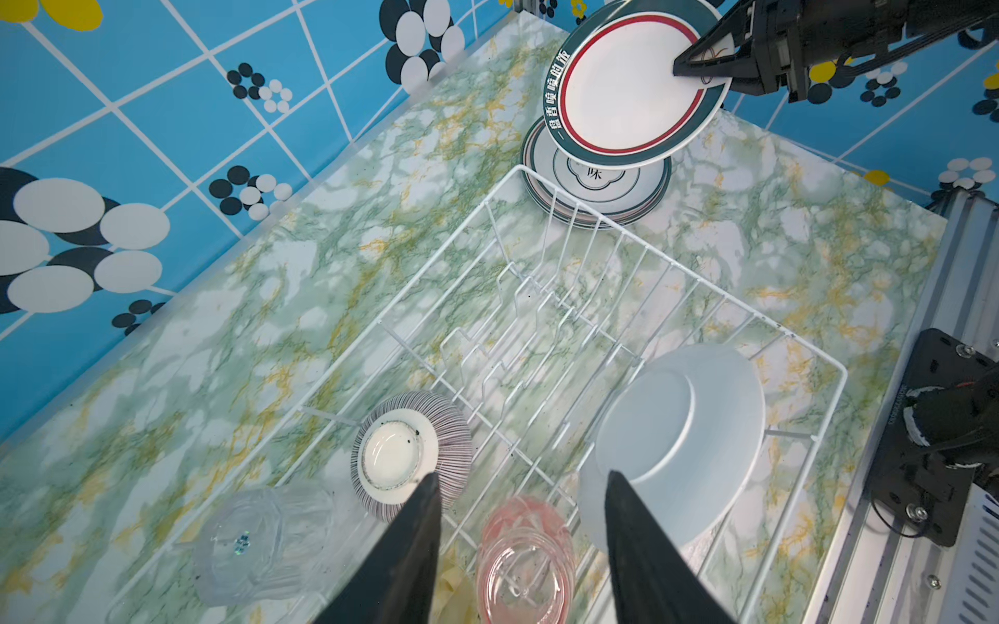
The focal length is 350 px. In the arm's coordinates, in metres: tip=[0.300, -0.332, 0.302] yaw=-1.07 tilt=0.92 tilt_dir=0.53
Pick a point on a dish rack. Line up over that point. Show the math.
Dish rack: pixel (536, 313)
Spot straight below the gripper: (528, 476)
Offset right in the image ≈ 0.012 m
Offset up in the image ≈ 0.164 m
Image right, in the arm's axes = (cos(yaw), sin(yaw)) = (cos(-1.07), sin(-1.07)) = (0.480, -0.877)
Image up, in the arm's axes = (-sin(yaw), cos(yaw)) = (0.877, 0.480)
Move = offset right * image right + offset up * image up = 0.012 * (0.480, -0.877) + 0.164 * (0.877, 0.480) = (0.150, 0.068) m
Target = tip + move = (0.300, -0.332) + (0.150, 0.068) = (0.450, -0.264) m
Length of the move = sqrt(0.150^2 + 0.068^2) = 0.165 m
Lined up to begin with (within 0.02 m)? 0.165 >= 0.02, so no
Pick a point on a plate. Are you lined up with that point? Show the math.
Plate: pixel (626, 111)
Spot straight below the gripper: (528, 476)
Offset right in the image ≈ 0.110 m
Offset up in the image ≈ 0.325 m
Image right, in the arm's axes = (cos(yaw), sin(yaw)) = (cos(-1.07), sin(-1.07)) = (0.480, -0.877)
Image up, in the arm's axes = (-sin(yaw), cos(yaw)) = (0.877, 0.480)
Move = offset right * image right + offset up * image up = 0.110 * (0.480, -0.877) + 0.325 * (0.877, 0.480) = (0.338, 0.060) m
Target = tip + move = (0.300, -0.332) + (0.338, 0.060) = (0.638, -0.272) m
Length of the move = sqrt(0.338^2 + 0.060^2) = 0.343 m
Lined up (within 0.02 m)? 0.343 >= 0.02, so no
